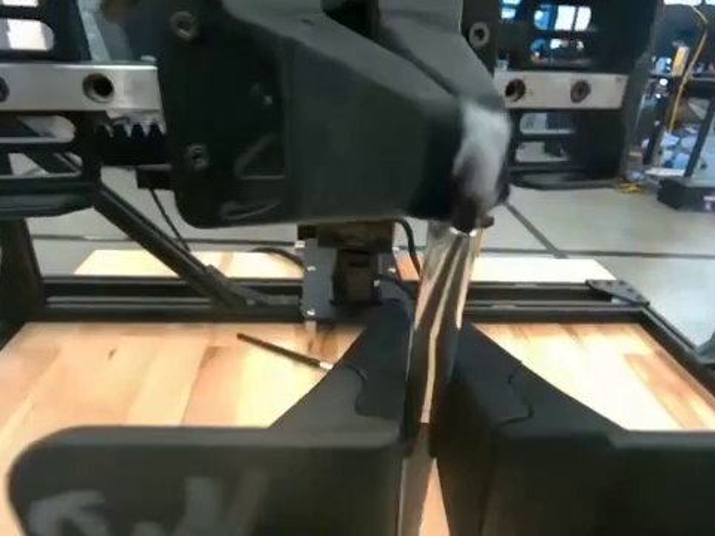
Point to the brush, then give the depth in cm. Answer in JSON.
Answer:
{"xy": [288, 353], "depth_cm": 50.2}

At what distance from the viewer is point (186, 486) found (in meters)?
0.035

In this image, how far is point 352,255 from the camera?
0.546 metres

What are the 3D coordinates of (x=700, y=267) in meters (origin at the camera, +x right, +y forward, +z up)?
(2.039, 2.758, 0.005)

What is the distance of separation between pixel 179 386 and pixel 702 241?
3635mm

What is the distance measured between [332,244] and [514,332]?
23.6cm

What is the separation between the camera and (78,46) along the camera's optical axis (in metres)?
0.107

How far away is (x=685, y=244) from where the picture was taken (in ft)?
10.060

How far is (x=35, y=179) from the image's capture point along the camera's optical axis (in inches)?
4.50

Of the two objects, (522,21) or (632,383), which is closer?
(522,21)

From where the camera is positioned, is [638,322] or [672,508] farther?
[638,322]

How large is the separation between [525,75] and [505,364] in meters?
0.093

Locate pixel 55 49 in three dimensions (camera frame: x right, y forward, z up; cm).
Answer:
(-6.6, 10.7, 4.8)

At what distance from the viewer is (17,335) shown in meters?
0.504

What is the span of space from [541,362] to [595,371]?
5.6 centimetres

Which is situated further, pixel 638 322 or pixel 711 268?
pixel 711 268

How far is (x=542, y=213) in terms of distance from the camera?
3449mm

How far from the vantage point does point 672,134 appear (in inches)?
162.61
